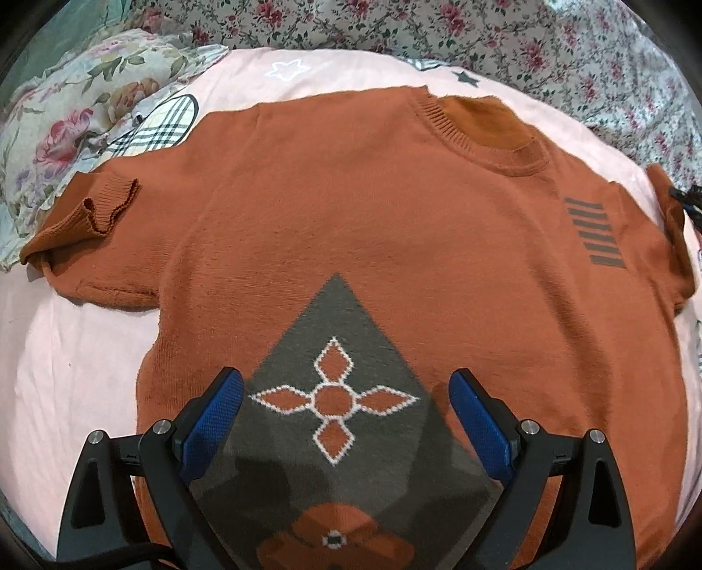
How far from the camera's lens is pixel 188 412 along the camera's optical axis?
76 mm

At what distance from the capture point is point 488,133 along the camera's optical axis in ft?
0.80

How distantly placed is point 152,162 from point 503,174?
394mm

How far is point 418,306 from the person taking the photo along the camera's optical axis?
0.16 metres

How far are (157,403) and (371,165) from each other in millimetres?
231

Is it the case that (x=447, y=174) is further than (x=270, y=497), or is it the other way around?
(x=447, y=174)

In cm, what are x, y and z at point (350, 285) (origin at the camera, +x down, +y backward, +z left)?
(-0.5, -16.0, -0.2)

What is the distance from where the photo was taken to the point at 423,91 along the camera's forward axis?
0.24 meters

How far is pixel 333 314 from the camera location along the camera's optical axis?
0.15m

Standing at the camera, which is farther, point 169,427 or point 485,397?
point 485,397

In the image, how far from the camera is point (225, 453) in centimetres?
11.4

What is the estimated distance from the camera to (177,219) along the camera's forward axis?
0.17 m

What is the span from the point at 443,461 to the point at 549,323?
5.00 inches

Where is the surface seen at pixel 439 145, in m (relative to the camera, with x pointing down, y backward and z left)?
(-0.154, -0.238, -0.096)

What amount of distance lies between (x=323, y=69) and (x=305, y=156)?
0.776ft

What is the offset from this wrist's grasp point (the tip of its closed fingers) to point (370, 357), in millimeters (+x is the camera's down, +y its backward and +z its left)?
(0, -14, -13)

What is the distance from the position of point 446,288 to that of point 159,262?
19.6 cm

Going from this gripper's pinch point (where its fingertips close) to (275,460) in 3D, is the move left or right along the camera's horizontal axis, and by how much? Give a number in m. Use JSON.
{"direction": "left", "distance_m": 0.036}

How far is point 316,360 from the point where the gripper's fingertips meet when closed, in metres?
0.02

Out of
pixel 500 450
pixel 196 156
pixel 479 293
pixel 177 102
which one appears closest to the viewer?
pixel 500 450

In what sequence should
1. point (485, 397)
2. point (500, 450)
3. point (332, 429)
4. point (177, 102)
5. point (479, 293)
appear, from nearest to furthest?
1. point (500, 450)
2. point (485, 397)
3. point (332, 429)
4. point (479, 293)
5. point (177, 102)

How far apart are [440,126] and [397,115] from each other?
4.8cm

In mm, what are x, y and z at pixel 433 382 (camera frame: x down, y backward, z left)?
(49, -140, -48)

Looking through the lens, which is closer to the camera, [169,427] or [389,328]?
[169,427]

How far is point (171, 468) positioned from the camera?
50 mm

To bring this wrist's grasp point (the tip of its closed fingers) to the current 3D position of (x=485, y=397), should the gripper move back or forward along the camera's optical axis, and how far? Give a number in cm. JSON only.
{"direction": "back", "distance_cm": 4.3}

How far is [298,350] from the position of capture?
14.3cm
